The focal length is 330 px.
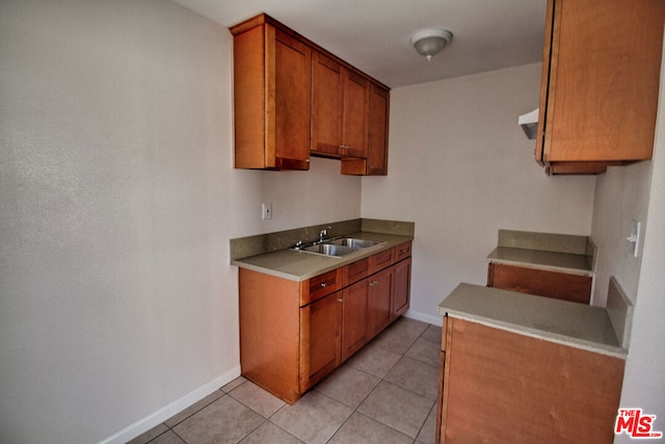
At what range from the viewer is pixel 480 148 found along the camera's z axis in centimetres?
291

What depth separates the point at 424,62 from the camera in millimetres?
2617

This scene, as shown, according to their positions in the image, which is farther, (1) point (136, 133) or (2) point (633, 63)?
(1) point (136, 133)

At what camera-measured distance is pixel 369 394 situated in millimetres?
2189

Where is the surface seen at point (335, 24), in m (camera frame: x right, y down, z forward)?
(0.02, -1.22, 2.01)

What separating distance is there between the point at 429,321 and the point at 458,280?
0.54 metres

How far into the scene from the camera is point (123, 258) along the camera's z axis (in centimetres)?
167

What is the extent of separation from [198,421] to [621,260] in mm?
2274

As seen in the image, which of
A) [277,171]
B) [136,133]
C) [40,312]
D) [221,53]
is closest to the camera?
[40,312]

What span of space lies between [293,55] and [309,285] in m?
1.48

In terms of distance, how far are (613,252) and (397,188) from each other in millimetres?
2043

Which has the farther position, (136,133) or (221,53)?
(221,53)

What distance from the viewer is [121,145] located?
1.63 m

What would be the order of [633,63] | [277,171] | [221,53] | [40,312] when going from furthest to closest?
[277,171] → [221,53] → [40,312] → [633,63]

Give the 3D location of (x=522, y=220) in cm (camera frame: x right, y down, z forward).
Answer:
(161, -1, 277)

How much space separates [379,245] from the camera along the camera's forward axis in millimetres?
2764

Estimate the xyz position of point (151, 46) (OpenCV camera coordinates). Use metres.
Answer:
(-0.96, -0.93, 1.72)

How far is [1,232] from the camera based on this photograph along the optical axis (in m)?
1.29

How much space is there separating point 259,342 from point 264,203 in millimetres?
983

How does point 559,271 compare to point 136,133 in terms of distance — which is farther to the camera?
point 559,271

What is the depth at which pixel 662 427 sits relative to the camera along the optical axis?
3.42 feet

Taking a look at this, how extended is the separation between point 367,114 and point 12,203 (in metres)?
2.49

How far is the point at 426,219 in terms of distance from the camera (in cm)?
325
